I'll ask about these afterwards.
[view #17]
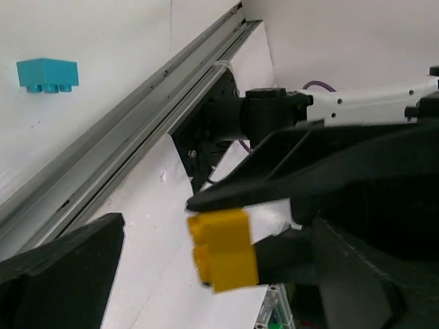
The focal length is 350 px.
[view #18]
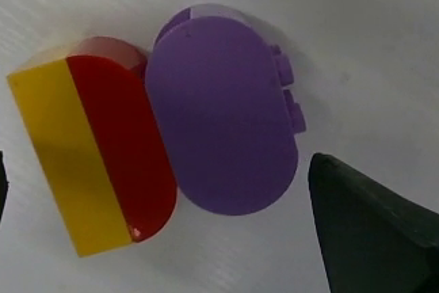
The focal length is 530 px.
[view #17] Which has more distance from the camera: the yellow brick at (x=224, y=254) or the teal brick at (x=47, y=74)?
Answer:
teal brick
